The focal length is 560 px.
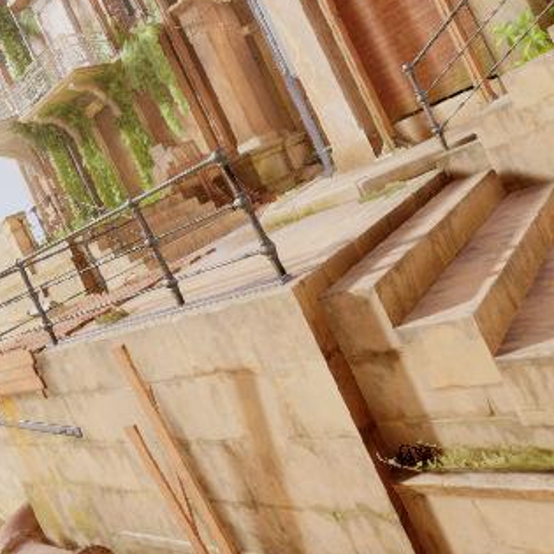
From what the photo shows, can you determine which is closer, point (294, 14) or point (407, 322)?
point (407, 322)

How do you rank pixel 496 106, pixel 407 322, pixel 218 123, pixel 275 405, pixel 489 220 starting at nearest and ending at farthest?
pixel 407 322, pixel 275 405, pixel 489 220, pixel 496 106, pixel 218 123

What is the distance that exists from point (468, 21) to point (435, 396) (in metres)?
6.03

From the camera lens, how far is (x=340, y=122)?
9.01 m

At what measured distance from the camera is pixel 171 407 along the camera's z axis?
4.82 metres

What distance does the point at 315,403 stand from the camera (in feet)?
12.9

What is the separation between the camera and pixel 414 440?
12.7 feet

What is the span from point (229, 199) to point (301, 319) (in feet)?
32.5

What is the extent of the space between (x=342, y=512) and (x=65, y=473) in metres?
3.64

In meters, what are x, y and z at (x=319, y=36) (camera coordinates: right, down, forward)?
(0.63, -3.78, 8.60)

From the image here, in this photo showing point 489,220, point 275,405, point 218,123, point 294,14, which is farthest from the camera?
point 218,123

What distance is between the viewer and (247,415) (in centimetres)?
434

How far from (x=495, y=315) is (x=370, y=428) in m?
1.07

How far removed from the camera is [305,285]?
376cm

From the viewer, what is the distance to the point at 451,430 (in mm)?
3707

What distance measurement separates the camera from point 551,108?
5313 millimetres

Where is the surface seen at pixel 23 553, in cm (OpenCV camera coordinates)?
(-296, 316, 659)

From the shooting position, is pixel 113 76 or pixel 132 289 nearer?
pixel 132 289

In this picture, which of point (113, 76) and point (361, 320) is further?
point (113, 76)

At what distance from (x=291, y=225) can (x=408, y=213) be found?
2190 mm

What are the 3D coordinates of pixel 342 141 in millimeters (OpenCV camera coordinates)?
(998, -2217, 9153)

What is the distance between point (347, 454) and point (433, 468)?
519mm

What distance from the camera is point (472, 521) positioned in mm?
3769
